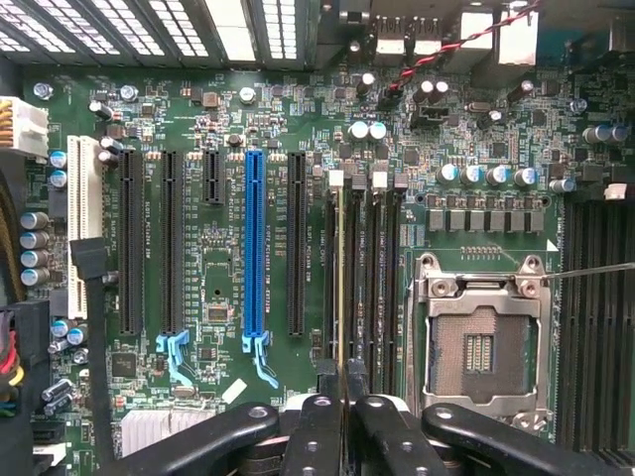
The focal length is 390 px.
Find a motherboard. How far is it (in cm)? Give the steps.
Pixel: (292, 220)
Opposite edges: (32, 270), (560, 269)
Apparent size = sqrt((560 - 32)^2 + (270 - 269)^2) = 528 px
Actual size: about 26.9 cm
Distance = focal length * actual size / apparent size = 390 * 26.9 / 528 = 19.9 cm
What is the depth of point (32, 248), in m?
0.188
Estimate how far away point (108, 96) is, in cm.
19.4
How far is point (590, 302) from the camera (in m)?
0.204
